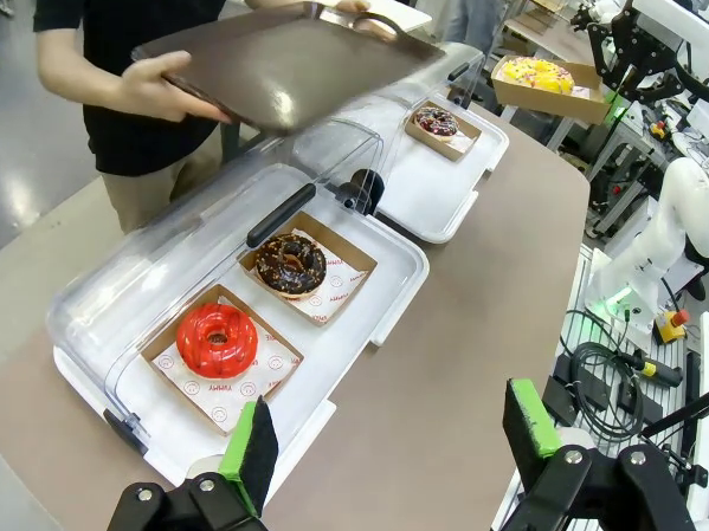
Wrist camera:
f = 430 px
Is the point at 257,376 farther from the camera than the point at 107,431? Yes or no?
yes
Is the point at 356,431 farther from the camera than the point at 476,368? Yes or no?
no
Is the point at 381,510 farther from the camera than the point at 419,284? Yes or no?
no
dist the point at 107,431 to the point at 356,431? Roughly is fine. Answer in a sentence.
The distance of the point at 107,431 from the point at 356,431 is about 30cm.
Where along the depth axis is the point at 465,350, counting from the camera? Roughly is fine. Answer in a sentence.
From the lens, the point at 465,350 is about 66cm away.
